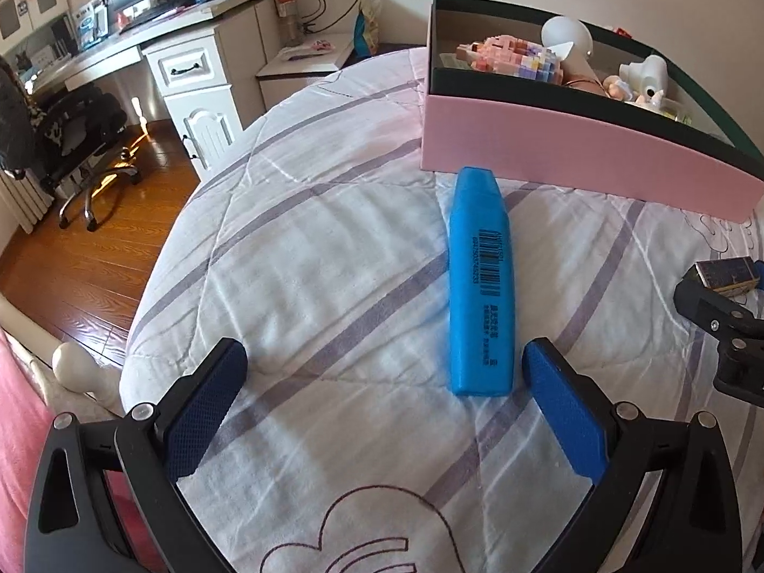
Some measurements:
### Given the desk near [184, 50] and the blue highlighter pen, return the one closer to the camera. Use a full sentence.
Of the desk and the blue highlighter pen, the shallower in depth is the blue highlighter pen.

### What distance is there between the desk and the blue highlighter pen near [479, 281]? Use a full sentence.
The Euclidean distance from the desk to the blue highlighter pen measures 41.4 inches.

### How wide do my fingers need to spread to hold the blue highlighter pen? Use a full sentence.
The real-world width of the blue highlighter pen is close to 1.0 inches.

